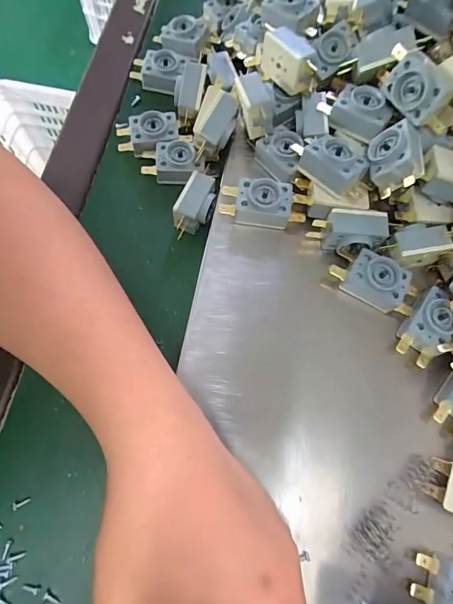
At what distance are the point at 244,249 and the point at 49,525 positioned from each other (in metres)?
0.208

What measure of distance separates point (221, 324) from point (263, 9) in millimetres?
244

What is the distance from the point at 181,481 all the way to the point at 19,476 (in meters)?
0.132

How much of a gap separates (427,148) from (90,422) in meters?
0.260

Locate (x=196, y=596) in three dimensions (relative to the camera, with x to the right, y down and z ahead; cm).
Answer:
(-1.1, 10.6, 13.9)

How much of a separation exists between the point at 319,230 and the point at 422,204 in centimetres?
7.1

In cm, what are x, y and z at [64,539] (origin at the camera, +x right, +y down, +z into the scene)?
(-9.4, 13.8, 22.5)

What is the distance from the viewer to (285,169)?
270 millimetres

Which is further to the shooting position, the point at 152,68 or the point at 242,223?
the point at 152,68

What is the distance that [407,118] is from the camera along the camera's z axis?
0.243 m

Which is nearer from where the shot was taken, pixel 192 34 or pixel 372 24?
pixel 372 24

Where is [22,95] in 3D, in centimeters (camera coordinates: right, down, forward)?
(-50.2, -50.9, 95.3)

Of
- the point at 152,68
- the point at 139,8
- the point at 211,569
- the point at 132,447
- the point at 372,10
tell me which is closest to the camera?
the point at 211,569

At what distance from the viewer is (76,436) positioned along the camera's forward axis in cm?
24.4

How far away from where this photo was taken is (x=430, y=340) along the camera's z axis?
0.237 meters

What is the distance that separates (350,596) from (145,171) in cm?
30.2

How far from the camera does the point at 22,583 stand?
21.8 centimetres

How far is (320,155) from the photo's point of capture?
0.802 ft

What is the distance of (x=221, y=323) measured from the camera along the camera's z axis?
0.250 meters

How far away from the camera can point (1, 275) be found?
0.668 feet

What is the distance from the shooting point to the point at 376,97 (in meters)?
0.258

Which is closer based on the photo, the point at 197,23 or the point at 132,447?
the point at 132,447

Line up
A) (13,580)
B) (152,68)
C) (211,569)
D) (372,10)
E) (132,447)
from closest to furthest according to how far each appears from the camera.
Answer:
1. (211,569)
2. (132,447)
3. (13,580)
4. (372,10)
5. (152,68)
